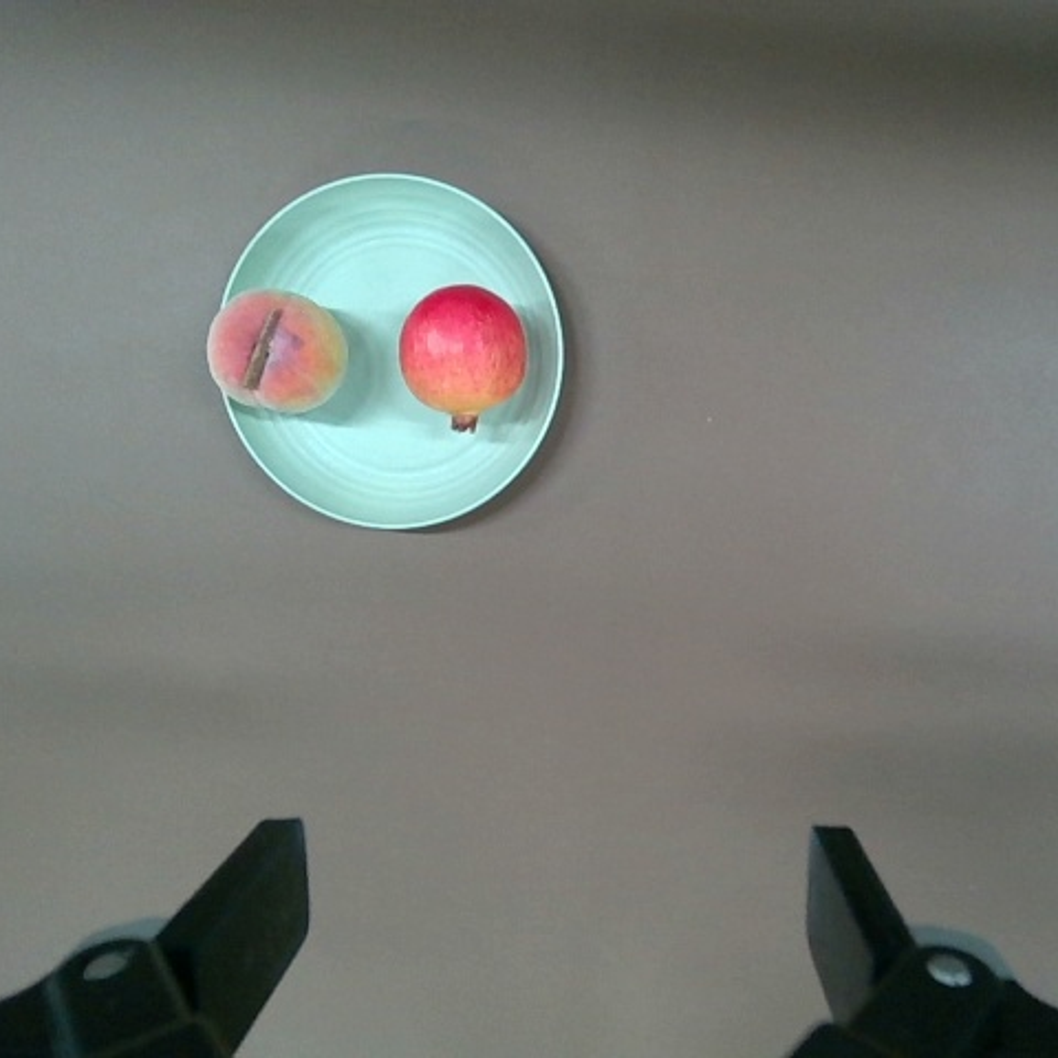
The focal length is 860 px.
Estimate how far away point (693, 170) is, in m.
0.560
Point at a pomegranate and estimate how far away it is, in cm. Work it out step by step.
Location: (463, 353)
Opposite edges: (417, 397), (511, 304)
Size in pixels = √((511 − 417)² + (397 − 304)²) = 132 px
Real size ≈ 8.0 cm
Distance = focal length × real size / size in pixels = 860 × 8.0 / 132 = 52.1 cm
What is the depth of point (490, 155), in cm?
56.4
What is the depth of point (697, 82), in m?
0.555
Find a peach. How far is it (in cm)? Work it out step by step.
Location: (276, 347)
Opposite edges: (266, 406), (288, 294)
Size in pixels = √((288 − 266)² + (406 − 294)²) = 114 px
Real size ≈ 7.0 cm
Distance = focal length × real size / size in pixels = 860 × 7.0 / 114 = 52.8 cm
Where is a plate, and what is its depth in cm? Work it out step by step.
Location: (364, 243)
Opposite edges: (390, 174), (397, 527)
Size in pixels = √((397 − 390)² + (527 − 174)²) = 353 px
Real size ≈ 22.7 cm
Distance = focal length × real size / size in pixels = 860 × 22.7 / 353 = 55.3 cm
